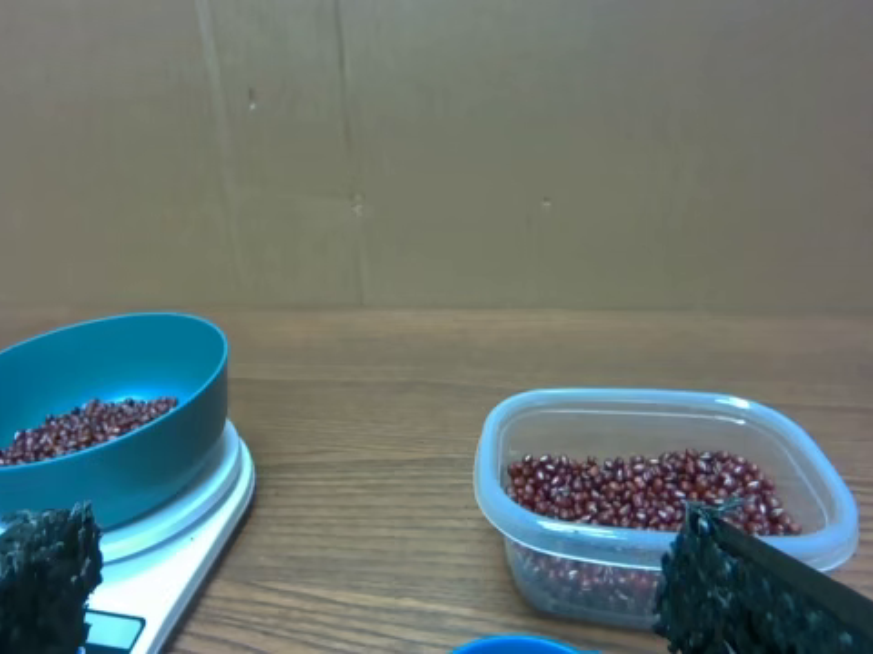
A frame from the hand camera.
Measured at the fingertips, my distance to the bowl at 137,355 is 36.4 centimetres.
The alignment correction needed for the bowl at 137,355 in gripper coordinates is 17.9 centimetres to the left and 12.0 centimetres down.
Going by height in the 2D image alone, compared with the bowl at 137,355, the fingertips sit lower.
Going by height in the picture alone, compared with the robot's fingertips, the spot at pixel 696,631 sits lower.
